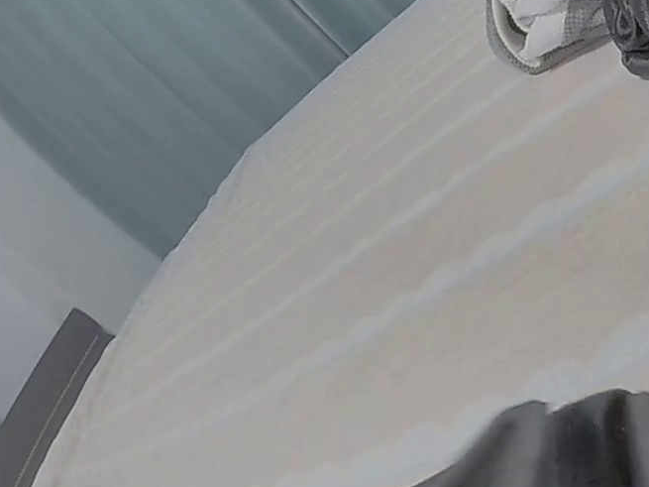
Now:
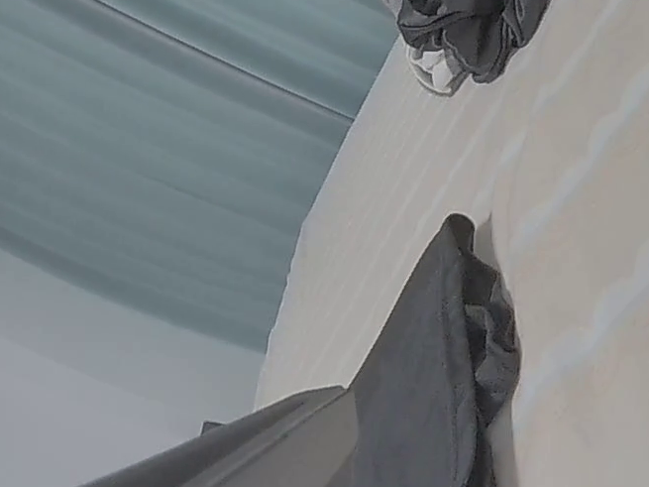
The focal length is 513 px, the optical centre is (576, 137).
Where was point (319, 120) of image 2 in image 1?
[313, 45]
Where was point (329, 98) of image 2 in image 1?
[333, 27]
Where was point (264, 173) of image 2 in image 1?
[234, 78]
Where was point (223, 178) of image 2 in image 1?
[190, 66]
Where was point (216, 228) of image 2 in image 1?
[163, 116]
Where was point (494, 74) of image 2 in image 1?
out of view
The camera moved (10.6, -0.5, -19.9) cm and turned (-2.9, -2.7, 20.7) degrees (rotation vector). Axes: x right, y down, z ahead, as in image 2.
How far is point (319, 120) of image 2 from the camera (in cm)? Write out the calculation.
In image 1: (313, 45)
Lens distortion: too large to triangulate
Depth ≈ 174.9 cm
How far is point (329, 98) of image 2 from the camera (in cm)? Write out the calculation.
In image 1: (333, 27)
Lens distortion: too large to triangulate
Depth ≈ 171.9 cm
